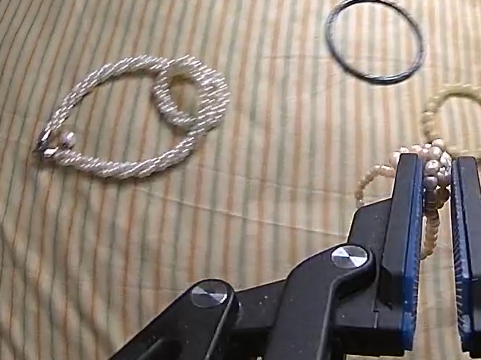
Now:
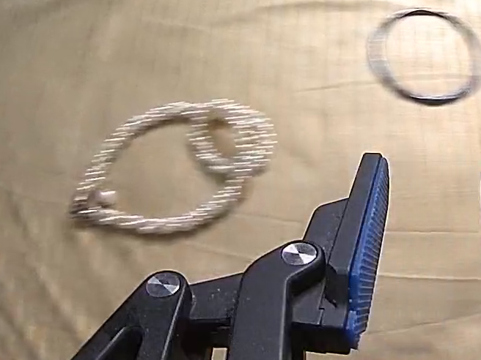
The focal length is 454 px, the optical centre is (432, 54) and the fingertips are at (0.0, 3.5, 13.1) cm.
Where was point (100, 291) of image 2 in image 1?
[54, 230]
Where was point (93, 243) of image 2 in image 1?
[51, 183]
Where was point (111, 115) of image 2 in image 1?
[77, 63]
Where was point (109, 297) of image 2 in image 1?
[61, 237]
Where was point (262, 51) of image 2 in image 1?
[226, 18]
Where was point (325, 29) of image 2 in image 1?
[285, 5]
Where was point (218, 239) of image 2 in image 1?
[170, 187]
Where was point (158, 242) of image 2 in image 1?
[113, 186]
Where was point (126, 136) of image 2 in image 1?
[92, 84]
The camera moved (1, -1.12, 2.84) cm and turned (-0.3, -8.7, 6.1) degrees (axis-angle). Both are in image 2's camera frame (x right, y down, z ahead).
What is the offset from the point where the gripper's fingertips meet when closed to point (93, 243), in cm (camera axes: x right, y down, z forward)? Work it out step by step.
In image 1: (51, 183)
Lens distortion: too large to triangulate
Estimated depth ≈ 17.8 cm
Right of the camera ≈ -18.4 cm
Down from the camera ≈ 10.3 cm
From the fingertips = (right, down, depth) - fingertips = (-18.4, 10.3, 17.8) - (0.0, 3.5, 13.1) = (-18.4, 6.8, 4.7) cm
If I closed now, would that point be between the fingertips? no
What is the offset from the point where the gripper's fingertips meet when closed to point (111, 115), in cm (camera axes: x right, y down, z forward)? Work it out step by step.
In image 1: (77, 63)
Lens distortion: too large to triangulate
Estimated depth ≈ 21.8 cm
Right of the camera ≈ -19.1 cm
Down from the camera ≈ 3.6 cm
From the fingertips = (right, down, depth) - fingertips = (-19.1, 3.6, 21.8) - (0.0, 3.5, 13.1) = (-19.1, 0.1, 8.7) cm
If I closed now, would that point be between the fingertips? no
